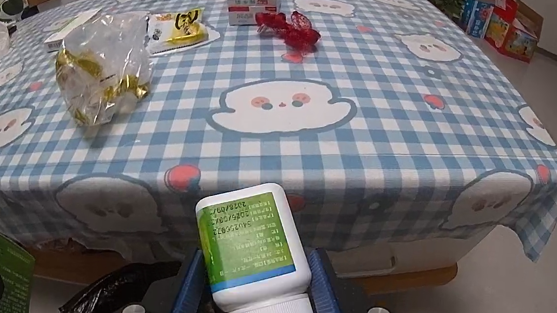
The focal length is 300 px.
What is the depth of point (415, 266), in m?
0.431
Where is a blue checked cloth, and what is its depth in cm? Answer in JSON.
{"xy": [392, 133], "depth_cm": 23.5}
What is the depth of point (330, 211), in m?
0.227
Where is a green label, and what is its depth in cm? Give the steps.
Pixel: (242, 235)
Edges: (233, 200), (254, 282)
Apparent size = √((254 − 233)² + (282 − 200)²) = 85 px
Real size ≈ 3.4 cm
Depth = focal length × real size / apparent size = 300 × 3.4 / 85 = 12.0 cm
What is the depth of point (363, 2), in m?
0.447
